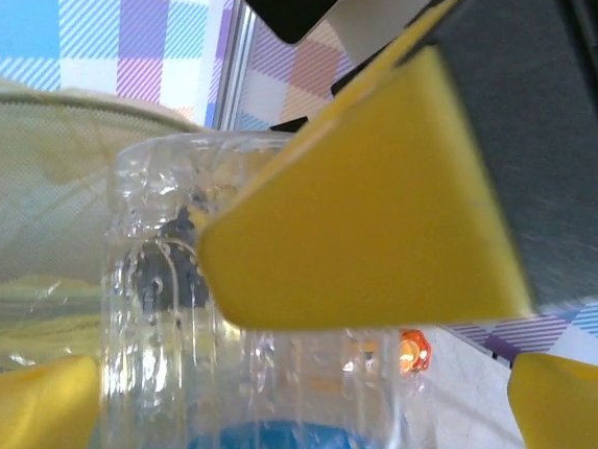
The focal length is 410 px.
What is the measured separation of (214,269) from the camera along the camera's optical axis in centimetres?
5.3

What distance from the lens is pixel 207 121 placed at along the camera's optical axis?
835 millimetres

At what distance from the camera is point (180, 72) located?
70.8cm

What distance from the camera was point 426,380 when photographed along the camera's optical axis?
22.42 inches

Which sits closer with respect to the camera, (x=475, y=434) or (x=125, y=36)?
(x=475, y=434)

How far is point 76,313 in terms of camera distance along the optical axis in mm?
192

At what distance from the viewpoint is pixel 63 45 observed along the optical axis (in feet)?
1.703

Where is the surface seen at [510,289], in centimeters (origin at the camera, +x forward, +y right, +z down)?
(4.6, 2.4, 0.7)

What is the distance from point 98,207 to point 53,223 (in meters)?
0.043

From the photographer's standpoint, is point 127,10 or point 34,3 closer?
point 34,3

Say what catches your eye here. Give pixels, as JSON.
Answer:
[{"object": "clear bottle", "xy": [162, 315]}]

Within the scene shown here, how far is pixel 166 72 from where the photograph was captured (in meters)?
0.683

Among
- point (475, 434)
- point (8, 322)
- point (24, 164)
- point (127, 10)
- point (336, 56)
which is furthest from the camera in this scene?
point (336, 56)

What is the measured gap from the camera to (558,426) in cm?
7.7

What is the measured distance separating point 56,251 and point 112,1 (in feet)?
1.172

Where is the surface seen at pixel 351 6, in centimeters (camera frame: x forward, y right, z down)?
(13.0, 1.7, -7.0)

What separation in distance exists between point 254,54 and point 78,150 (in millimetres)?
505

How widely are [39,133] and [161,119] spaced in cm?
10.3
